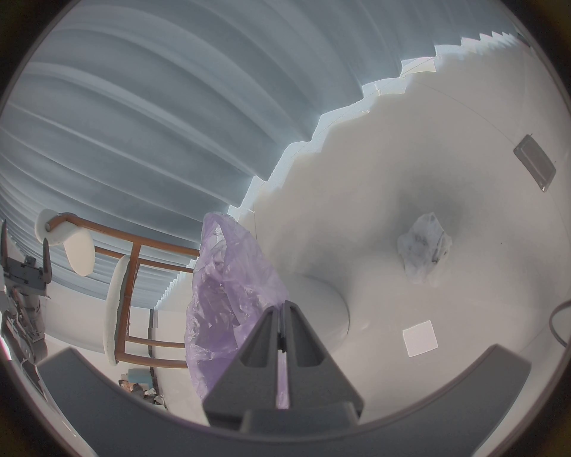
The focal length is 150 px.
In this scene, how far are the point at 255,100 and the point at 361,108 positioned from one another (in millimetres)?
330

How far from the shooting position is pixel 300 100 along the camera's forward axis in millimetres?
400

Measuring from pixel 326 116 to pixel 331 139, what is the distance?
0.131 meters

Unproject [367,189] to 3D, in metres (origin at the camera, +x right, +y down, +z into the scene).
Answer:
(0.188, -0.089, 0.321)

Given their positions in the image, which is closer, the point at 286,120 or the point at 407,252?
the point at 407,252

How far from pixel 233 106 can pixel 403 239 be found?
57.5 cm

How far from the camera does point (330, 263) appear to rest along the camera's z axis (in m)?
0.343

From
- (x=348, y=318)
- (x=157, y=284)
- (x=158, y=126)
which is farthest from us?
(x=157, y=284)

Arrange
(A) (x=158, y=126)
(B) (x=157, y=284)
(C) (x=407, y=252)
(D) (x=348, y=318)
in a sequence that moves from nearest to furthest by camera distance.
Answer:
(C) (x=407, y=252), (D) (x=348, y=318), (A) (x=158, y=126), (B) (x=157, y=284)

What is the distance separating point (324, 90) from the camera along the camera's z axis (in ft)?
1.223

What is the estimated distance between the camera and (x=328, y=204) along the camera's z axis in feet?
1.262

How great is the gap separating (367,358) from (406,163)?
15.95 inches

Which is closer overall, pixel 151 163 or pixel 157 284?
pixel 151 163

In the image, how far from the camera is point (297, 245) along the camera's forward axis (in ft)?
1.382

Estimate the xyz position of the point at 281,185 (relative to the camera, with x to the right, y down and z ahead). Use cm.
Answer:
(-1.2, -15.3, 54.3)

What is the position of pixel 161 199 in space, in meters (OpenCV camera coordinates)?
(-0.522, -0.120, 0.537)

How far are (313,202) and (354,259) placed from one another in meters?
0.191

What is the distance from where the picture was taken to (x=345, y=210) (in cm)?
34.7

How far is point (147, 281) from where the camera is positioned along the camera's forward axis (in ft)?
4.069

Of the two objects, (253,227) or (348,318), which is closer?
(348,318)

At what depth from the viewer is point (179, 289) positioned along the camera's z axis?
1.131 meters

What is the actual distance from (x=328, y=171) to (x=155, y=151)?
22.45 inches

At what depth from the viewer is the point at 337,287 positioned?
31.3cm
